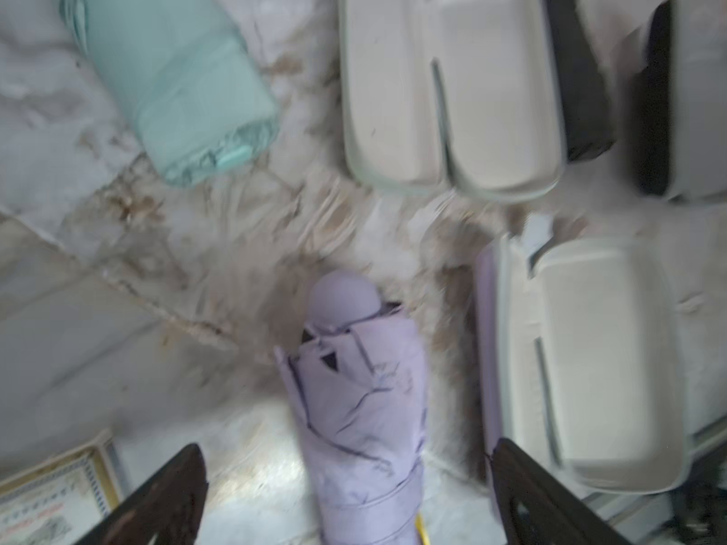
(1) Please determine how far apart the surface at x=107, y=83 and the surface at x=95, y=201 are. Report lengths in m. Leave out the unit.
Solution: 0.054
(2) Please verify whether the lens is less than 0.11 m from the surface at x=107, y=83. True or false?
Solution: false
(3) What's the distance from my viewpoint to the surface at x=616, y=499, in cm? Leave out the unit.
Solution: 27.5
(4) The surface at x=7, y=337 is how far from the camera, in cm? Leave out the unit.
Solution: 13.1
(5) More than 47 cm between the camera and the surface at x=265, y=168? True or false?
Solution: false
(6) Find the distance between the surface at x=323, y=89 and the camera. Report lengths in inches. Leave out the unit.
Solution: 8.5
